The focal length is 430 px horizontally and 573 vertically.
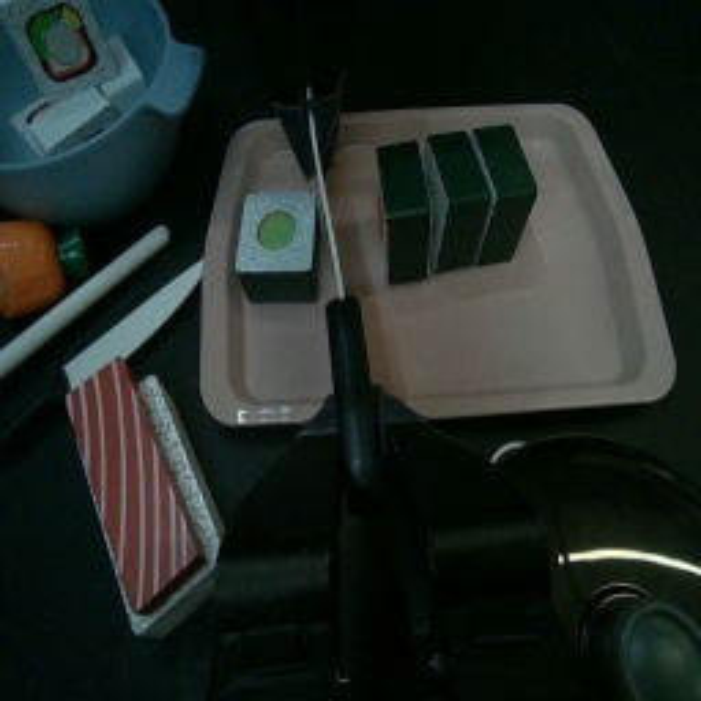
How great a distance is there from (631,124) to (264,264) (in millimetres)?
244

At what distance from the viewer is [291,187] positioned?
26.0cm

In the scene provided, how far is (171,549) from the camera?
0.154 meters

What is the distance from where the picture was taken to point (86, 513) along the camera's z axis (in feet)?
0.624

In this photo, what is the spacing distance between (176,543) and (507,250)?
0.185 m

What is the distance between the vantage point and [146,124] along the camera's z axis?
0.714 feet

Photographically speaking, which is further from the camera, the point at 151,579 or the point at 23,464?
the point at 23,464

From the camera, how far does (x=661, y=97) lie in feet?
0.924

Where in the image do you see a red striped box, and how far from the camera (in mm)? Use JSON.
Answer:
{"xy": [138, 480], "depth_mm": 165}

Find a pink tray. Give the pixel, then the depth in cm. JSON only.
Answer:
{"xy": [546, 357], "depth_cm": 21.1}

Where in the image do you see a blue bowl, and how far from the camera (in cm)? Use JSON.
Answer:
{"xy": [83, 110], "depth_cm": 23.0}

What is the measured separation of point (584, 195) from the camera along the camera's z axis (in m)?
0.244

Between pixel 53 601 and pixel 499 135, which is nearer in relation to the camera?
pixel 53 601

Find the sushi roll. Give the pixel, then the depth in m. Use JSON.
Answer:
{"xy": [455, 198], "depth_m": 0.196}

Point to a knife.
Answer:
(354, 379)

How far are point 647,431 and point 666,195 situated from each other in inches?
4.71

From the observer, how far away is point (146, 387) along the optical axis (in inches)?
7.47

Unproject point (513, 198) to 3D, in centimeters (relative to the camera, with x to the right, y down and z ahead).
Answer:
(7.5, -5.4, 19.7)

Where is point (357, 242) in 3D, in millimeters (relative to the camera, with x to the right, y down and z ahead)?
(3, -47, 241)

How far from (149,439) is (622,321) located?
22.2cm

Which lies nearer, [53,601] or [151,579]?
[151,579]

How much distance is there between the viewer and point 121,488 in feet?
0.538
